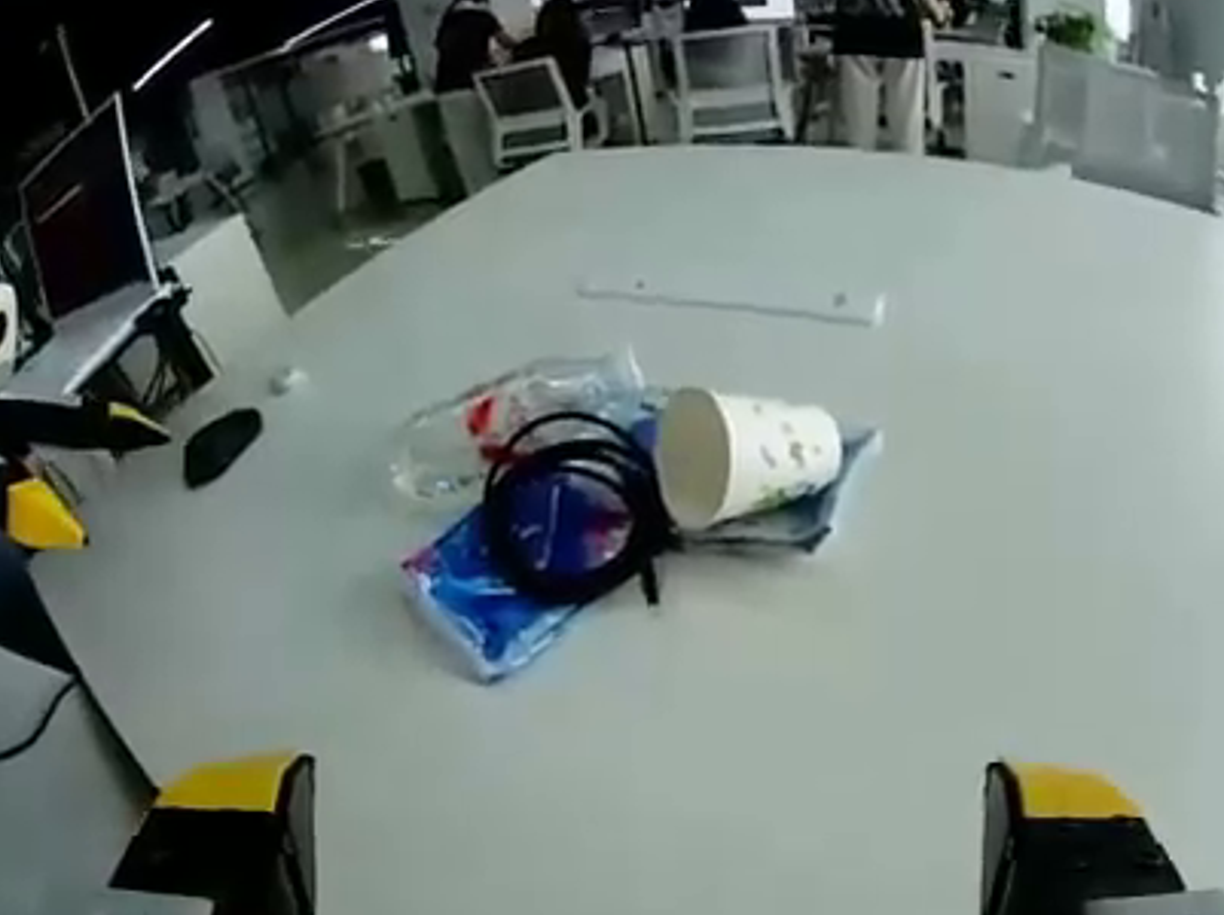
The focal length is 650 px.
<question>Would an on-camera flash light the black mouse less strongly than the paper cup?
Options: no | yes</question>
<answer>yes</answer>
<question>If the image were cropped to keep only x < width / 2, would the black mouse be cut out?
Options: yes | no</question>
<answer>no</answer>
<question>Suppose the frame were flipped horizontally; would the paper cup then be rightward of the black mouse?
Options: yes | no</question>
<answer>no</answer>
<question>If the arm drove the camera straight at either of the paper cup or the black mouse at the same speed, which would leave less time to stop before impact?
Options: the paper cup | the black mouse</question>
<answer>the paper cup</answer>
